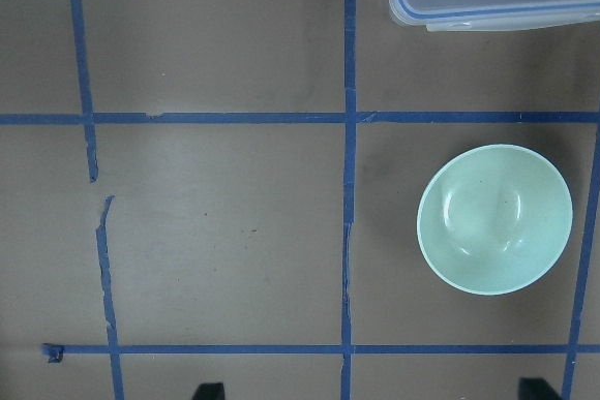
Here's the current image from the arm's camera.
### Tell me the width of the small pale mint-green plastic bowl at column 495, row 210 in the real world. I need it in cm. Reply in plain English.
The small pale mint-green plastic bowl at column 495, row 210 measures 13 centimetres across.

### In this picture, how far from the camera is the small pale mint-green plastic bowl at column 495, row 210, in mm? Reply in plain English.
The camera sees the small pale mint-green plastic bowl at column 495, row 210 at a depth of 462 millimetres.

